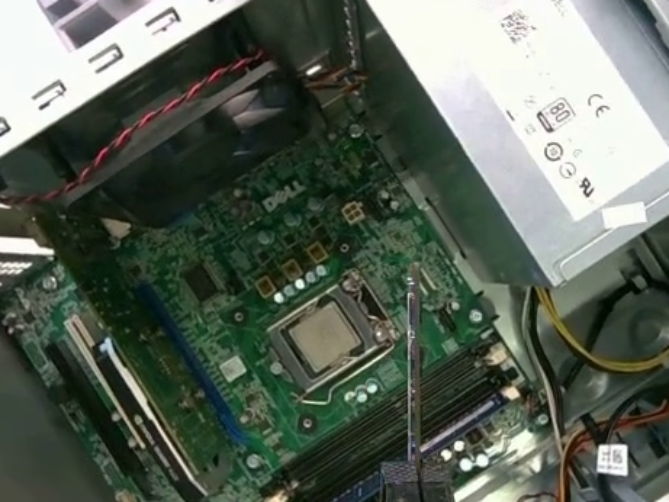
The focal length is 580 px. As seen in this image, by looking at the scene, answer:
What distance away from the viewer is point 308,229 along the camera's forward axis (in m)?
0.346

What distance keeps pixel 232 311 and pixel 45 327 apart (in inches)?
4.44

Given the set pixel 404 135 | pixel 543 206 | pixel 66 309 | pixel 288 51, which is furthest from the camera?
pixel 66 309

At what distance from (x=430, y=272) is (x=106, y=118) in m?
0.199

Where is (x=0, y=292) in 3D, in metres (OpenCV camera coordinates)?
(-0.198, 0.025, 0.356)

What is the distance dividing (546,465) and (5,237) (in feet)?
1.039

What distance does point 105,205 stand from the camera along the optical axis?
0.232m

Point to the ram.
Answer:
(414, 364)

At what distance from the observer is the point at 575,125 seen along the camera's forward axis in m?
0.197

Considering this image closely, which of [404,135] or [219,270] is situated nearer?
[404,135]

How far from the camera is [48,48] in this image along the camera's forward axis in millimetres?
374

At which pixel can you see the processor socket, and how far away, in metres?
(331, 343), 0.336 metres

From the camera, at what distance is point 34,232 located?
0.287 metres

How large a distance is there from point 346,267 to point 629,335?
0.178 metres

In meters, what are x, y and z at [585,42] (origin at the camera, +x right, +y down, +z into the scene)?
(0.089, -0.074, 0.198)

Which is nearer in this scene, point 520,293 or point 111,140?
point 111,140

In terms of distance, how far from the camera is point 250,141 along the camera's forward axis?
274mm

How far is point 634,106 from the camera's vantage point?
0.642ft

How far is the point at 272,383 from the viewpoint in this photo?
0.343m
